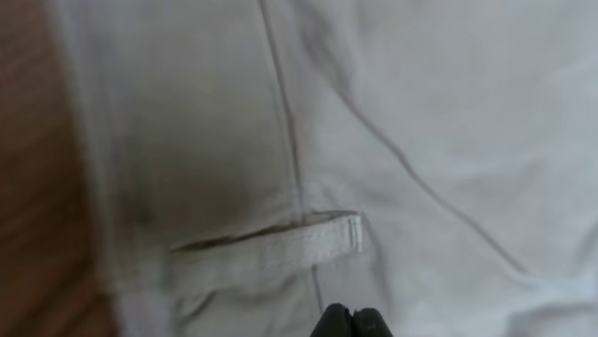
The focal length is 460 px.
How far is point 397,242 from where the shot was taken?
0.154 m

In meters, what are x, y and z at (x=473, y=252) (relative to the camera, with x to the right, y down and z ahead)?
(0.062, 0.030, 0.158)

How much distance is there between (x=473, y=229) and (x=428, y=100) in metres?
0.049

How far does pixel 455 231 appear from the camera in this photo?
0.514 feet

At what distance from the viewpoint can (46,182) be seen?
138mm

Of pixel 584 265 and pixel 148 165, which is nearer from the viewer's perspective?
pixel 148 165

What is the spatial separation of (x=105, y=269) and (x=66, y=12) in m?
0.073

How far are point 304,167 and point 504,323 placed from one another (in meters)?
0.094

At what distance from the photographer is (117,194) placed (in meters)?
0.141

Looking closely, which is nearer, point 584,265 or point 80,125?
point 80,125

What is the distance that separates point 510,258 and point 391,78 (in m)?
0.079

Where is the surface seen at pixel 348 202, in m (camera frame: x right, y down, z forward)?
(0.017, 0.011, 0.150)

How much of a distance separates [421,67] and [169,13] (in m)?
0.079

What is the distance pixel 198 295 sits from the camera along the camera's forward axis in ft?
0.481

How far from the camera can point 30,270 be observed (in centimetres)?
13.9

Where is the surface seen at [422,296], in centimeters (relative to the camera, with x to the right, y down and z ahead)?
(4.3, 4.4, 15.6)

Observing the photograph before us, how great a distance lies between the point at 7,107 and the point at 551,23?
0.571 feet

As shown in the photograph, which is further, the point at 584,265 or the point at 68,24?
the point at 584,265

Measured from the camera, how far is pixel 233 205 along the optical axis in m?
0.145

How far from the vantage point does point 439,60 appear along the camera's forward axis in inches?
5.92

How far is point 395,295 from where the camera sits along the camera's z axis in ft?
0.509
